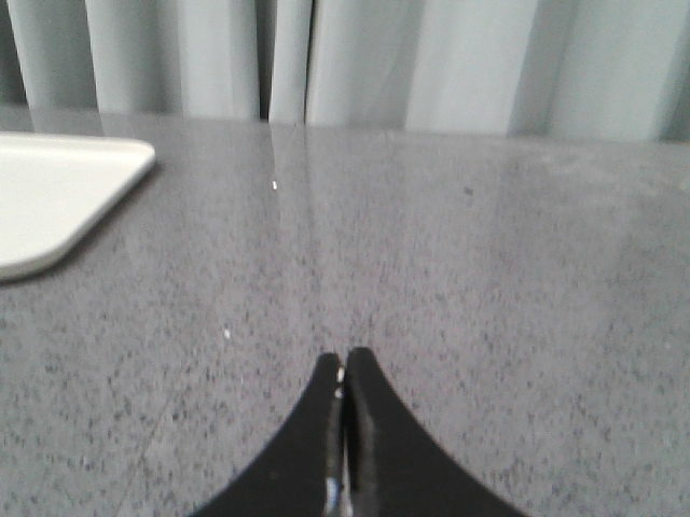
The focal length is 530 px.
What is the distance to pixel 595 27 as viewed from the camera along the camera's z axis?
57.0cm

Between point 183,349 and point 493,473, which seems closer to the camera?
point 493,473

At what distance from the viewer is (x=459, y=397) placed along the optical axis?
22.6 cm

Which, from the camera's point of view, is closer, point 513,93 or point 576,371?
point 576,371

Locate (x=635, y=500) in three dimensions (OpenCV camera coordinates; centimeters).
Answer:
(10.2, 8.8, 18.6)

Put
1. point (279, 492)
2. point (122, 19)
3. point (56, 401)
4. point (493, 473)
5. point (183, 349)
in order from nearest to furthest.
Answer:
point (279, 492) → point (493, 473) → point (56, 401) → point (183, 349) → point (122, 19)

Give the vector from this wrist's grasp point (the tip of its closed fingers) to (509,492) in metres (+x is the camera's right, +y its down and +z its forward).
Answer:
(0.055, 0.054, 0.070)

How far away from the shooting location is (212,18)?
1.859 ft

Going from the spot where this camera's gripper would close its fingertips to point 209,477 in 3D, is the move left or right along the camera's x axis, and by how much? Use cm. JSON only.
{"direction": "left", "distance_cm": 4.9}

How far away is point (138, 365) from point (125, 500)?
0.068m

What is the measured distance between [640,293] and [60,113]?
1.951 feet

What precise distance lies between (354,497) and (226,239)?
0.886 feet

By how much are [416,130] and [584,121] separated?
194 mm

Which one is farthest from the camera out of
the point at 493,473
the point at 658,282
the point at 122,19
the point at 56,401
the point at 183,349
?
the point at 122,19

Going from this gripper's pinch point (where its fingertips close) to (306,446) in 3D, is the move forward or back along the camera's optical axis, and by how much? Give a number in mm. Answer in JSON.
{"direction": "back", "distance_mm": 40}

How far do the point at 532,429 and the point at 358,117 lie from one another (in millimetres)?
472

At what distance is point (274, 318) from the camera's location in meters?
0.271

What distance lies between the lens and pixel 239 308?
0.909 feet

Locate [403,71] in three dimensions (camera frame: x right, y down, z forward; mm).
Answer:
(70, -198, 604)

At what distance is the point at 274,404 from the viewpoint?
0.217 meters

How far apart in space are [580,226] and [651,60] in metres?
0.304

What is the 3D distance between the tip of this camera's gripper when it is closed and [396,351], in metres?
0.138

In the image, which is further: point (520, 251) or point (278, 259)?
point (520, 251)

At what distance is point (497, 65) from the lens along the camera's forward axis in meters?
0.581

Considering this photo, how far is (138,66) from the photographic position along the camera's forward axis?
612 mm

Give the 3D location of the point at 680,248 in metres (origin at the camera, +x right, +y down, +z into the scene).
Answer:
(0.233, 0.002, 0.368)

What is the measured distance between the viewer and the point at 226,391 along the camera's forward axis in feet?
0.731
